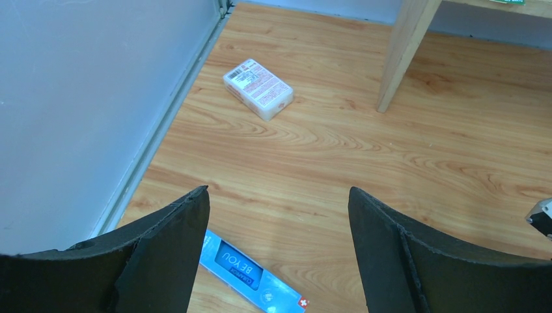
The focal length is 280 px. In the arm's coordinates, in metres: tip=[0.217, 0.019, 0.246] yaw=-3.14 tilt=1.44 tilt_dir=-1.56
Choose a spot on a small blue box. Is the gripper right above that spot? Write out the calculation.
Small blue box: at (224, 261)
Where the gripper would land: (280, 272)
Gap right in the image ≈ -0.066 m
Gap up in the image ≈ 0.007 m
Image right, in the arm's axes = (cos(yaw), sin(yaw)) = (cos(-3.14), sin(-3.14)) = (-1.000, -0.002)
Image up, in the arm's axes = (-sin(yaw), cos(yaw)) = (0.002, -1.000)
Move = gap right * image right + gap up * image up = -0.066 * (-1.000, -0.002) + 0.007 * (0.002, -1.000) = (0.066, -0.007) m
Goal = tip + move = (0.217, 0.019) + (0.066, -0.007) = (0.283, 0.012) m
Distance to move = sqrt(0.066^2 + (-0.007)^2) = 0.066 m
Lined up (within 0.02 m)? 0.066 >= 0.02, so no
